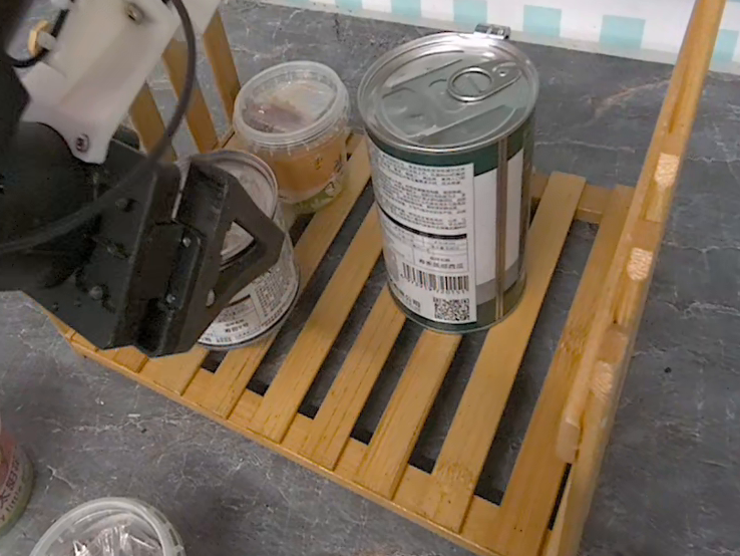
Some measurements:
Input: From end to end, how long is the tall silver tin? No need to be exact.
Output: 141 millimeters
Input: Give me the range from the camera to the tall silver tin. No need to be exact.
Output: 287 millimeters
Input: Teleop here, how wide is the tall silver tin so I can set the jaws? No need to be exact.
Output: 69 millimeters
